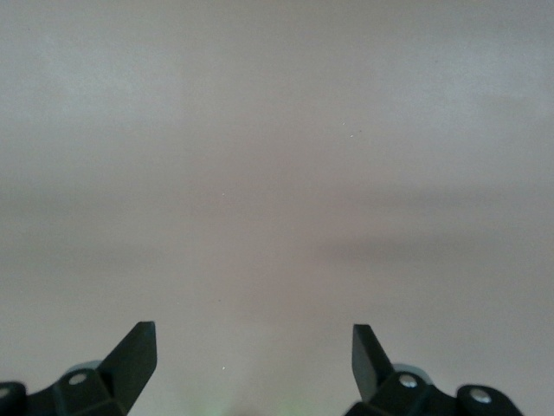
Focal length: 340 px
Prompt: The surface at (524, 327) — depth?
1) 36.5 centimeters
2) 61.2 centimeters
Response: 2

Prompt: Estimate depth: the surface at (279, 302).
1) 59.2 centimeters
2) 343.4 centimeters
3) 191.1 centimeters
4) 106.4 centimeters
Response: 1

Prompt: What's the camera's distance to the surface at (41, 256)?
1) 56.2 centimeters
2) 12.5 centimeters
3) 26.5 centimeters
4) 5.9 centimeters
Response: 1

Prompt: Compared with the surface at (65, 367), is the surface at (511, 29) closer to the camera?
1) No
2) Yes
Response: 2

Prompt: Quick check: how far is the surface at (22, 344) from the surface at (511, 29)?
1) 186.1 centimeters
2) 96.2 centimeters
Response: 2

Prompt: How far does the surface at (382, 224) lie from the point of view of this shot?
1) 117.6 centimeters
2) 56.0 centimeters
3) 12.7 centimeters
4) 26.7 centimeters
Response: 2

